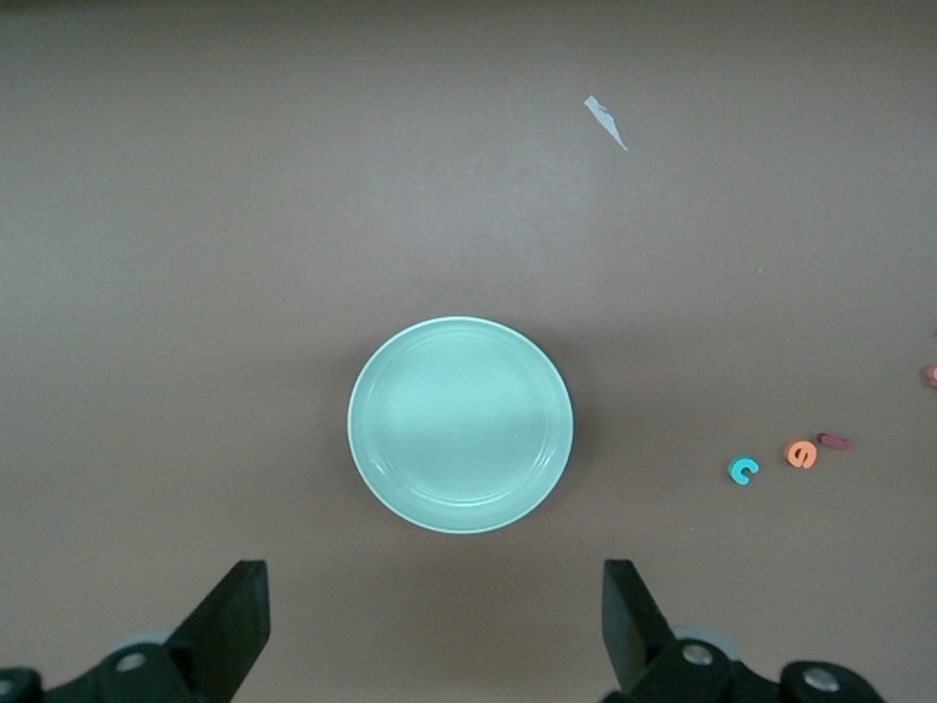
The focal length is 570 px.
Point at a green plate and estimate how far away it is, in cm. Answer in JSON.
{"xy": [460, 410], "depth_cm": 51.6}
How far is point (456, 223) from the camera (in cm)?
49.3
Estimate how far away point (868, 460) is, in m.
0.516
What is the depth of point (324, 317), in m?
0.510
